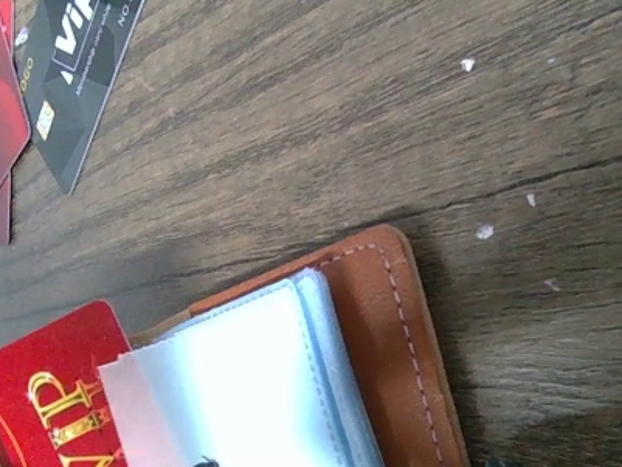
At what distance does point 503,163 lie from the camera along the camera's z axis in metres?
0.094

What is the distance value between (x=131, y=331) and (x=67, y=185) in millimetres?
54

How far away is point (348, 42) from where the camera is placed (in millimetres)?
116

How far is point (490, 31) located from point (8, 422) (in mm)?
123

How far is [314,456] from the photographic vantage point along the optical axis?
0.104 m

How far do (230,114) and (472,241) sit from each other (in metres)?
0.067

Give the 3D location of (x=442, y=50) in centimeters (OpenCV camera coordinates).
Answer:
(2.2, -3.0, 10.2)

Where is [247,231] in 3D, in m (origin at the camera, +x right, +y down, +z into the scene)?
(-0.014, 0.000, 0.136)

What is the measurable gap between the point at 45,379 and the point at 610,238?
11.4 centimetres

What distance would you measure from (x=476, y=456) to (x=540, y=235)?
0.125 ft

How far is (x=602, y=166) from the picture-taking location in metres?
0.084

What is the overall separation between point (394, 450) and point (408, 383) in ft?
0.040

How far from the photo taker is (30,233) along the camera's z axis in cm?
21.2

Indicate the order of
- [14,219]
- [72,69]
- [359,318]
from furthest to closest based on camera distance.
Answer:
1. [14,219]
2. [72,69]
3. [359,318]

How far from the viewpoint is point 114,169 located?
174 millimetres

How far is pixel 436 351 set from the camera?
99mm

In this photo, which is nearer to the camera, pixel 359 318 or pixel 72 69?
pixel 359 318

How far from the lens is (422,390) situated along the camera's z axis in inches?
3.83

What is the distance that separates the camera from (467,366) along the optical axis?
0.098 m

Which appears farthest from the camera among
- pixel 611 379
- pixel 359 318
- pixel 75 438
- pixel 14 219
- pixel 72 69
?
pixel 14 219

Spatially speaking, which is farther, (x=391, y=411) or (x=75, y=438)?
(x=75, y=438)

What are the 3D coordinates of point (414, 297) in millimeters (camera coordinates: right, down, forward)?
(17, 11, 100)

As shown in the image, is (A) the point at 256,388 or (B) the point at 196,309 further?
(B) the point at 196,309
